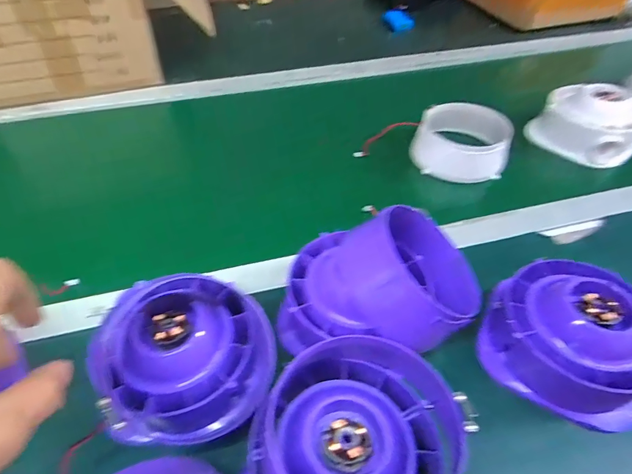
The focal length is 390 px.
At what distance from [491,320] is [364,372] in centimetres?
14.3

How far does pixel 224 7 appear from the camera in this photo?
3.111 feet

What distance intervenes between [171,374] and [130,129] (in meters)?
0.58

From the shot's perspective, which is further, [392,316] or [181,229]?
[181,229]

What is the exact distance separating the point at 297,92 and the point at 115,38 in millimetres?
295

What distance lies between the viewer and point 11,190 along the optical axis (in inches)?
25.15

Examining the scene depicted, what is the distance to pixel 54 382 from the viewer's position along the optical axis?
0.16 metres

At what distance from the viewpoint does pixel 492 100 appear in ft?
3.31

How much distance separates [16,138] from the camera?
633 mm

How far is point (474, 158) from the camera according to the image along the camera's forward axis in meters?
0.53

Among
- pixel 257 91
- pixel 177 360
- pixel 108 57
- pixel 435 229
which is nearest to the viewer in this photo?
pixel 177 360

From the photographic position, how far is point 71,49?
599 millimetres

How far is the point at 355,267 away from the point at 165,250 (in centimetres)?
56.7

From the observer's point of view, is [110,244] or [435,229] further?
[110,244]

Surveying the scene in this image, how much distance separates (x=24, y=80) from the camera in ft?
2.02

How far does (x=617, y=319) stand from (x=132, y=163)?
0.75m

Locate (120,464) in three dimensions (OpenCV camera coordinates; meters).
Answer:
(-0.160, 0.187, 0.297)

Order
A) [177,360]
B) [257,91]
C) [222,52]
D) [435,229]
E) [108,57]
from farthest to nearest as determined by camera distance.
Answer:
[222,52]
[257,91]
[108,57]
[435,229]
[177,360]

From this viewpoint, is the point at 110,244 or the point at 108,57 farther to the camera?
the point at 110,244

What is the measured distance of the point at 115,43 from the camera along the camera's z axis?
62.2 cm

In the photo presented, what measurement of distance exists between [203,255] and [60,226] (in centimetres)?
25.8

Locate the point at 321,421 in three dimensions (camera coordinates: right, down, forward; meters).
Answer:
(0.003, 0.124, 0.251)

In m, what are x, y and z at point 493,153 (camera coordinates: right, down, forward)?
(0.230, -0.106, 0.532)
